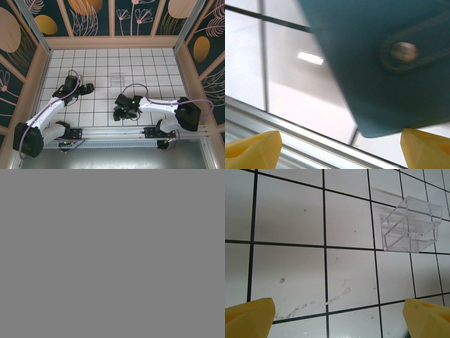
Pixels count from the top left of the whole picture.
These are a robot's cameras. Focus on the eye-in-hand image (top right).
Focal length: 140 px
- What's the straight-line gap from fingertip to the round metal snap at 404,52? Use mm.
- 68 mm
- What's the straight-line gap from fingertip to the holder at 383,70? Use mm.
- 53 mm
